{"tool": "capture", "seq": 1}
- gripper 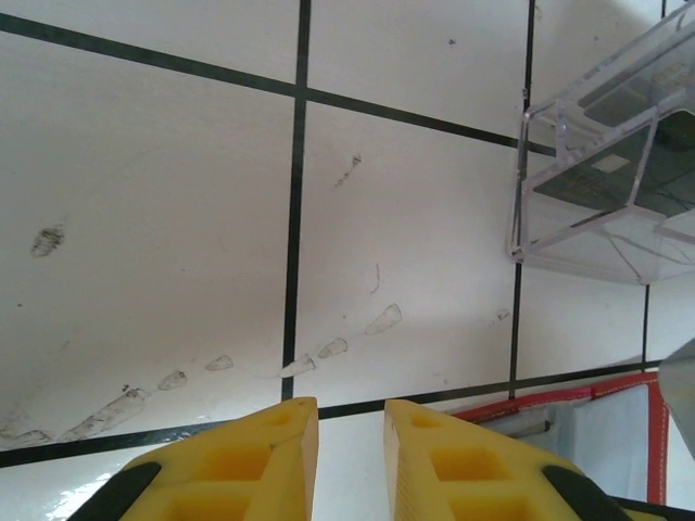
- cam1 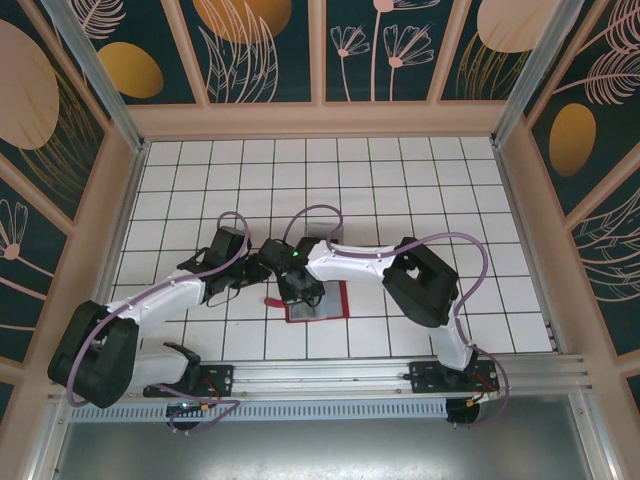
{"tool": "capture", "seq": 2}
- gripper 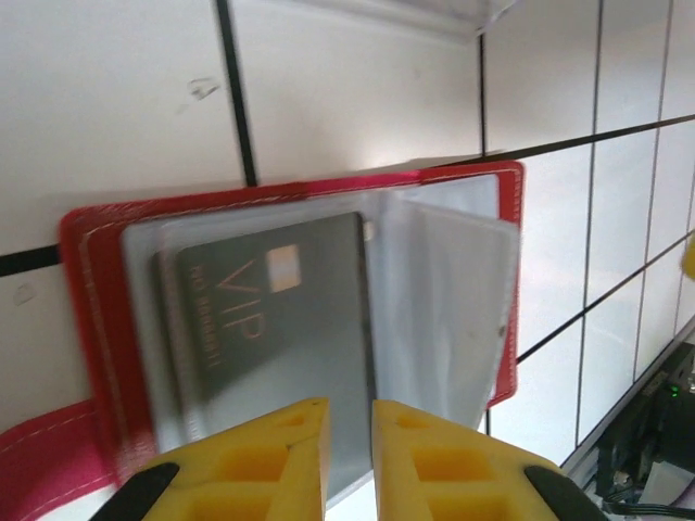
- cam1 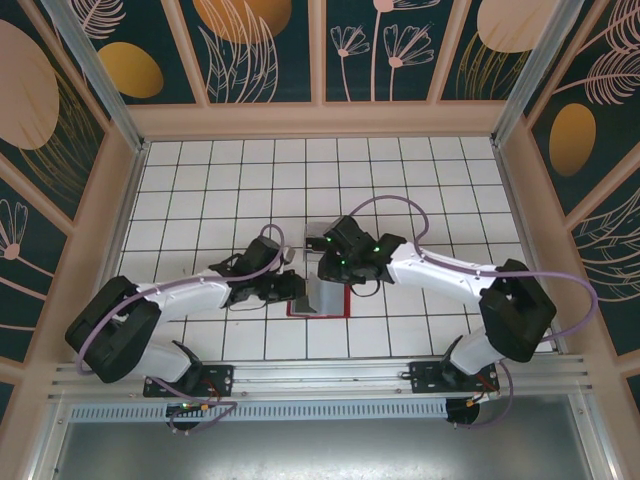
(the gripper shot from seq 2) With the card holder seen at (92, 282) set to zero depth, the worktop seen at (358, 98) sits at 1.5 inches.
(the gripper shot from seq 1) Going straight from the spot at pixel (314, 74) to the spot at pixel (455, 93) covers 2.3 inches.
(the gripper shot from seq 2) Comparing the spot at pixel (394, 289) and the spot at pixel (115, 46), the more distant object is the spot at pixel (394, 289).
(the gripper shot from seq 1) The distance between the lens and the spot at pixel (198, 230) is 4.6 inches.
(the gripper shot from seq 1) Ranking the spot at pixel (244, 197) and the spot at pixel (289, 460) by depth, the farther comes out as the spot at pixel (244, 197).
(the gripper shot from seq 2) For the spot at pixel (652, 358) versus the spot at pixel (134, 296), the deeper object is the spot at pixel (652, 358).
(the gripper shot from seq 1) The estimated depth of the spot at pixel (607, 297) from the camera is 8.2 inches.
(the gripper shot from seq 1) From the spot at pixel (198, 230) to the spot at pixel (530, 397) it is 6.0 inches.
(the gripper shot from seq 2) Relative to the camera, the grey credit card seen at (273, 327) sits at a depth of 4.4 inches.
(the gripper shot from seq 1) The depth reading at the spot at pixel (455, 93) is 6.3 inches.
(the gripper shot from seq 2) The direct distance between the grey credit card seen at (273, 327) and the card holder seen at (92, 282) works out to 1.7 inches.
